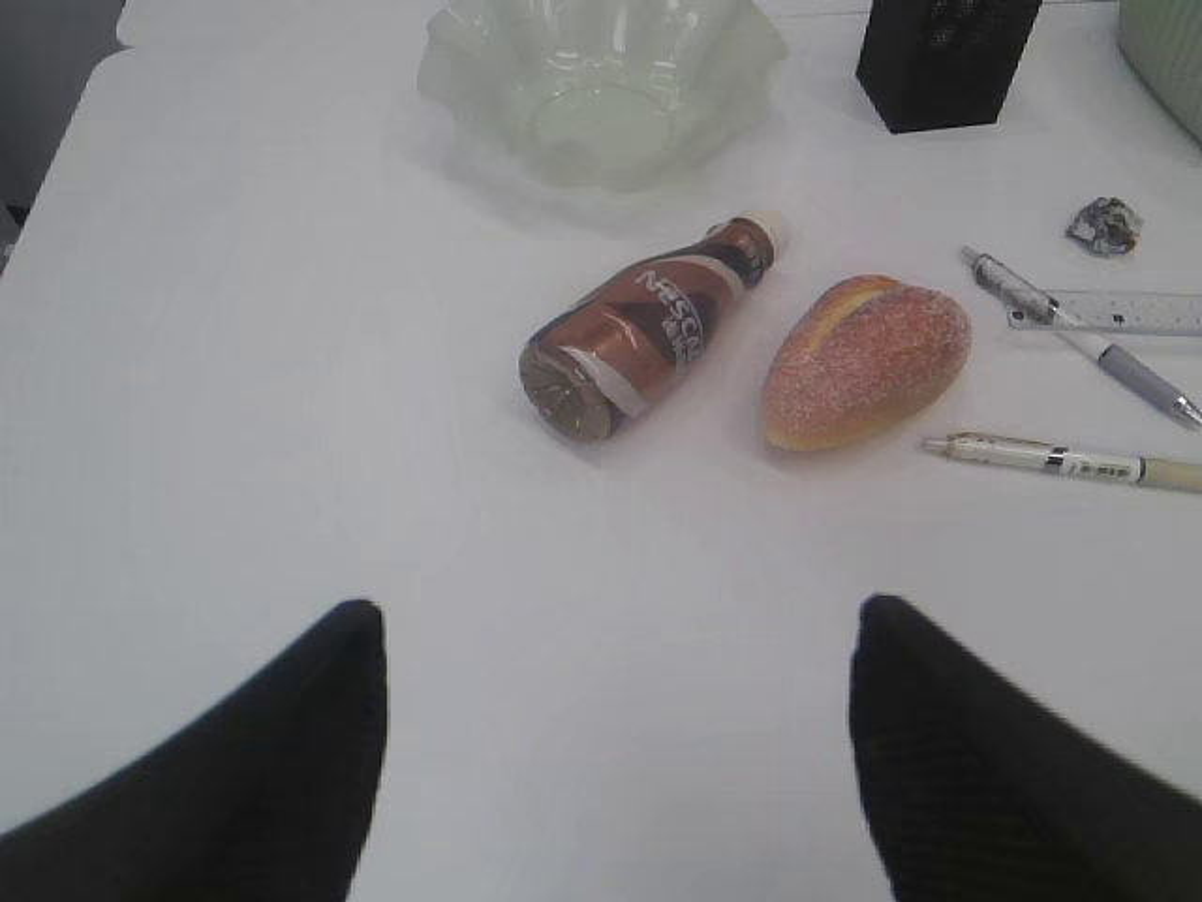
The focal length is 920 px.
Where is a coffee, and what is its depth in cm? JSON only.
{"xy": [639, 339], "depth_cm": 40.8}
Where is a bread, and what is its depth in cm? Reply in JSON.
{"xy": [866, 363], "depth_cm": 39.5}
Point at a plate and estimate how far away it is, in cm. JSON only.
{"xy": [603, 85], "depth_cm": 62.2}
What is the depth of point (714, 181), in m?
0.56
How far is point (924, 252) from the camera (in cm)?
52.3
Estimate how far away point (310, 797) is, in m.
0.09
